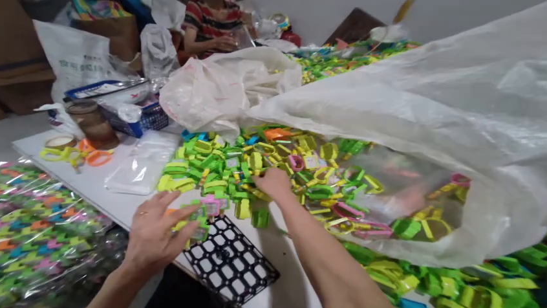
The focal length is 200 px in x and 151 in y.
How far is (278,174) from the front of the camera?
0.42 meters

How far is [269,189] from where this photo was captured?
0.40m

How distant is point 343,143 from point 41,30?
73.35 inches

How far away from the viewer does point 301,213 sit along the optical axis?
1.101ft

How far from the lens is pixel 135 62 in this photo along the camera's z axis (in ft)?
4.95

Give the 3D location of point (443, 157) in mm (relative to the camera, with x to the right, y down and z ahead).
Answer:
(276, 10, 396)

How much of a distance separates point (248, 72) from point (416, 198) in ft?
2.09

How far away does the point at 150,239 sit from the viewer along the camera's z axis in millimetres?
215

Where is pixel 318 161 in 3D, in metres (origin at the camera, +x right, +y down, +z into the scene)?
(0.102, 0.028, 0.518)

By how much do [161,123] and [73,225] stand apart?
45.8 cm

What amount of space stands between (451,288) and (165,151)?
0.72 meters

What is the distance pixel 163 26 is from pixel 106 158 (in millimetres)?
1766

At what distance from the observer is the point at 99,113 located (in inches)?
17.84

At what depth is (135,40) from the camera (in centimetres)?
145.6

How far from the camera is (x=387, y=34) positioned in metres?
1.31

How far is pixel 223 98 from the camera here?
0.53m

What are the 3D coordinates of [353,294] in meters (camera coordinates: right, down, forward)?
(0.085, 0.205, 0.226)
